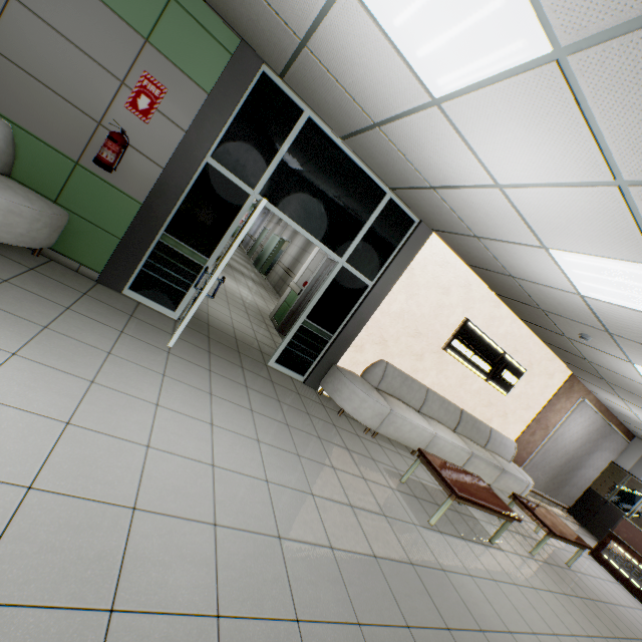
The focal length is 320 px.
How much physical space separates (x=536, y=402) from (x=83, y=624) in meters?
9.12

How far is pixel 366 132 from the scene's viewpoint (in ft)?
12.1

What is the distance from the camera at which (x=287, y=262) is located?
13602mm

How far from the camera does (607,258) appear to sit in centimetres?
295

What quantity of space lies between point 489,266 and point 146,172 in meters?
4.91

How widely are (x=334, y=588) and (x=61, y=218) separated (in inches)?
171

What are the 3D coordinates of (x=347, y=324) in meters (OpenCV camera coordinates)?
(0.44, 0.06, 5.32)

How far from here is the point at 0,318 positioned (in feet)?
7.97

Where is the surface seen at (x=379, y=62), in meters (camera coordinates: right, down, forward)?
(0.46, -2.04, 2.54)

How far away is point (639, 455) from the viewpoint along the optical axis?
32.8ft

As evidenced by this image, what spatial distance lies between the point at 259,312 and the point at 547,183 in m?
6.61

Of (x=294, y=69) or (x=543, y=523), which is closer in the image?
(x=294, y=69)

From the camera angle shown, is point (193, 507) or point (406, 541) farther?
point (406, 541)

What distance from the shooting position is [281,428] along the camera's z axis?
3.63m

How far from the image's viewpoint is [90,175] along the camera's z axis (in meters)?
3.62

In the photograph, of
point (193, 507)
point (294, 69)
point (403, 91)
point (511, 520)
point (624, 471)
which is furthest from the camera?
point (624, 471)

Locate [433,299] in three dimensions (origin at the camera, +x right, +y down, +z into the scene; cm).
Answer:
(202, -39, 575)

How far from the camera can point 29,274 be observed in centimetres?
320

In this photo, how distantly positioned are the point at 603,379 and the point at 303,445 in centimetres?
682

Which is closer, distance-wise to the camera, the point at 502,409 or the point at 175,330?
the point at 175,330

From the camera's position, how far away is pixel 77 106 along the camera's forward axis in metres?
3.39

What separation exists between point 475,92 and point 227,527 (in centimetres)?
335

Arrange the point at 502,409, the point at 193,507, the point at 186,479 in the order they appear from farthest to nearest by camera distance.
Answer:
the point at 502,409, the point at 186,479, the point at 193,507
